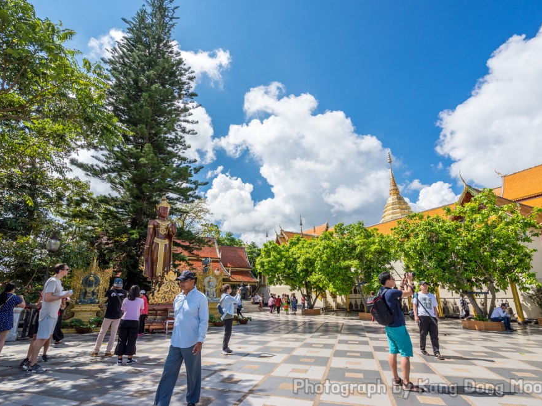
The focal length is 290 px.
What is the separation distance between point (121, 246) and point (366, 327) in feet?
41.0

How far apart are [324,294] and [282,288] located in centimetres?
1181

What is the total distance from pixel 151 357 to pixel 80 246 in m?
8.81

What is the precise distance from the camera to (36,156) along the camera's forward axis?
818 cm

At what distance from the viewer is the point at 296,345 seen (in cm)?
760

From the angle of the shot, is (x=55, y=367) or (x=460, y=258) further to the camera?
(x=460, y=258)

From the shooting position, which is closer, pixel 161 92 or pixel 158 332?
pixel 158 332

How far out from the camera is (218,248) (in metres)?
33.0

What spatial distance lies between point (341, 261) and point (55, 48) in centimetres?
1597

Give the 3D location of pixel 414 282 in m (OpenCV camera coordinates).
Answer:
(6.95, 3.89, 14.30)

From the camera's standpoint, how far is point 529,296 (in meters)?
14.4

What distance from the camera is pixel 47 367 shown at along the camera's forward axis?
16.5 feet

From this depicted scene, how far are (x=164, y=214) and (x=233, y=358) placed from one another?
8886mm

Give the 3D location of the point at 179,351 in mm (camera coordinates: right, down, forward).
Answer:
(-1014, 1642, 3149)

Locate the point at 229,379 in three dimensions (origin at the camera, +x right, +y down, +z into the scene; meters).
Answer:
(-0.64, 2.74, 4.46)

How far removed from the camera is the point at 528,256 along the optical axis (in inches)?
440

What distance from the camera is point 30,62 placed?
524cm

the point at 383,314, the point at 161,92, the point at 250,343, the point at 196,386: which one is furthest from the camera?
the point at 161,92

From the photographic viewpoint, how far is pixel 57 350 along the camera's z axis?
22.2 feet

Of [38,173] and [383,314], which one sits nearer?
[383,314]

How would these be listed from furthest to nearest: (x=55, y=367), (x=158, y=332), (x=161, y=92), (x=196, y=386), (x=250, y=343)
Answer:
(x=161, y=92)
(x=158, y=332)
(x=250, y=343)
(x=55, y=367)
(x=196, y=386)

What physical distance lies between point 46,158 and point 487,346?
1280cm

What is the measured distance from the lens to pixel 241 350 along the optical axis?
22.6 feet
